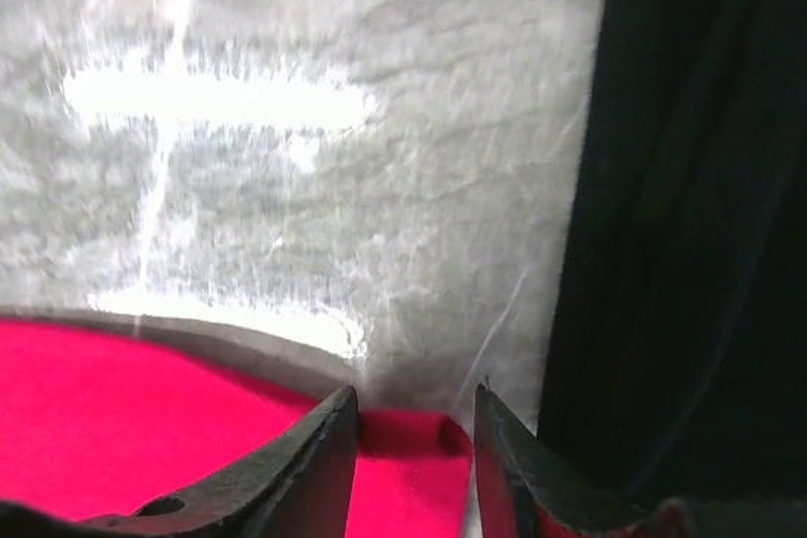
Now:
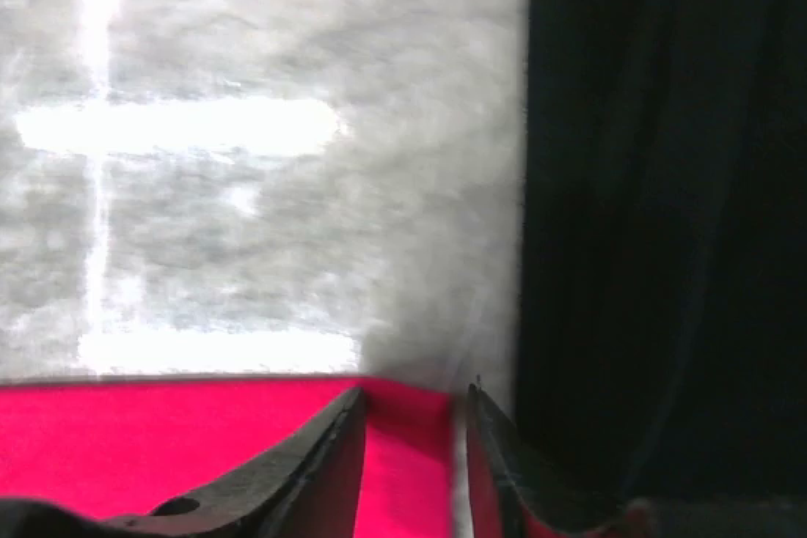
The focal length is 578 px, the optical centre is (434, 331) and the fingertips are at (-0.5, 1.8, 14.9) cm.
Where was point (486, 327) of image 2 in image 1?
[524, 305]
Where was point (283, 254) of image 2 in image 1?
[333, 211]
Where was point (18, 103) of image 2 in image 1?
[94, 37]
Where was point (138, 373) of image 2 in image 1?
[179, 316]
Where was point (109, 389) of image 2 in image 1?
[144, 340]
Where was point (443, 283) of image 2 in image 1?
[487, 256]
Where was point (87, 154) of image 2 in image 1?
[155, 95]
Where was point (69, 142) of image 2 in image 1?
[140, 82]
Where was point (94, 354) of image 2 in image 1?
[137, 293]
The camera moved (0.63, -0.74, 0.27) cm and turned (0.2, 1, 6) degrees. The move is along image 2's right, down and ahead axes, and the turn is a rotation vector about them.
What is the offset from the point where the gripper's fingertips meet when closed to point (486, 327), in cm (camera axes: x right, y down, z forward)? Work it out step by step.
Same point in image 1: (524, 305)
Lens distortion: small
With the camera's turn undone = (524, 305) rotated by (-0.2, -1, -6) degrees = (511, 298)
Disparity in y = 298 - 327 = -29 px
Pixels from centre = 298 - 331 = -33 px
Depth = (focal length * move down - pixels from centre * move ahead) / disparity = (578 * (-0.74) - (-33) * 0.27) / (-29) = (-427.72 - (-8.91)) / (-29) = -418.81 / (-29) = 14.4 cm
Right of the camera = (x - centre x) * depth / focal length = (486 - 434) * 14.4 / 578 = 1.3 cm
Down from the camera = (y - centre y) * depth / focal length = (327 - 331) * 14.4 / 578 = -0.1 cm
From the fingertips = (right, down, depth) - fingertips = (1.3, -0.1, 14.4) - (-0.5, 1.8, 14.9) = (1.8, -1.9, -0.5) cm
Between the fingers? maybe
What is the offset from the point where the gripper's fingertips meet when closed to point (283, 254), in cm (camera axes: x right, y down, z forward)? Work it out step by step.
Same point in image 1: (333, 211)
Lens distortion: small
With the camera's turn undone = (333, 211) rotated by (-0.2, -1, -6) degrees = (311, 224)
Disparity in y = 224 - 254 = -30 px
Pixels from centre = 224 - 331 = -107 px
Depth = (focal length * move down - pixels from centre * move ahead) / disparity = (578 * (-0.74) - (-107) * 0.27) / (-30) = (-427.72 - (-28.89)) / (-30) = -398.83 / (-30) = 13.3 cm
Right of the camera = (x - centre x) * depth / focal length = (283 - 434) * 13.3 / 578 = -3.5 cm
Down from the camera = (y - centre y) * depth / focal length = (254 - 331) * 13.3 / 578 = -1.8 cm
From the fingertips = (right, down, depth) - fingertips = (-3.5, -1.8, 13.3) - (-0.5, 1.8, 14.9) = (-3.0, -3.6, -1.6) cm
Between the fingers? no
